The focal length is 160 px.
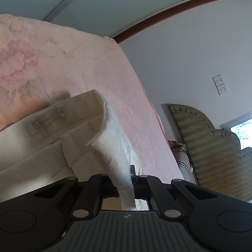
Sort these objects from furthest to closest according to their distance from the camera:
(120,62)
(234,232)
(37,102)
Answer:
(120,62), (37,102), (234,232)

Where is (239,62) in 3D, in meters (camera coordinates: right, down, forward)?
(1.042, -0.602, 1.077)

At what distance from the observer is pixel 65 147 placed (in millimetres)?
170

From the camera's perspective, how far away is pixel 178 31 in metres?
1.163

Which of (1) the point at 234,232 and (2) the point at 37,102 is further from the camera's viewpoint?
(2) the point at 37,102

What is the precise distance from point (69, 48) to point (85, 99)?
13.5cm

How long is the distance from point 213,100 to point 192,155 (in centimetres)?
57.5

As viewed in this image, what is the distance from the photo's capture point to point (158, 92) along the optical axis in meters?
1.394

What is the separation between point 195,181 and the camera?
1.488 meters

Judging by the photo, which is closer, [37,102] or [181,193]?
[181,193]

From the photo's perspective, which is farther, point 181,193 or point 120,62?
point 120,62

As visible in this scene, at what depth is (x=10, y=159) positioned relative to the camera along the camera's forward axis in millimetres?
119

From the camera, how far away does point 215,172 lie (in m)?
1.410

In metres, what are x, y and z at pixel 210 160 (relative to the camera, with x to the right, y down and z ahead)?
(0.852, 0.345, 1.394)

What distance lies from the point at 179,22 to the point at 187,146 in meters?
1.168

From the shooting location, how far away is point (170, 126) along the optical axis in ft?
4.768

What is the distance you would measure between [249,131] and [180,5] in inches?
55.09

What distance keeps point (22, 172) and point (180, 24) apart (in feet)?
4.960

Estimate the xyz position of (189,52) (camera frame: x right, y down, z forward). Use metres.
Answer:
(0.559, -0.656, 1.201)

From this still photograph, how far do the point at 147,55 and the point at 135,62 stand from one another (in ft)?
0.454

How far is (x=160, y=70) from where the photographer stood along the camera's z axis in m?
1.330

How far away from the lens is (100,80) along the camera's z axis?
0.329m

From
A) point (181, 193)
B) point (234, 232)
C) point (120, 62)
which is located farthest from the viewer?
point (120, 62)
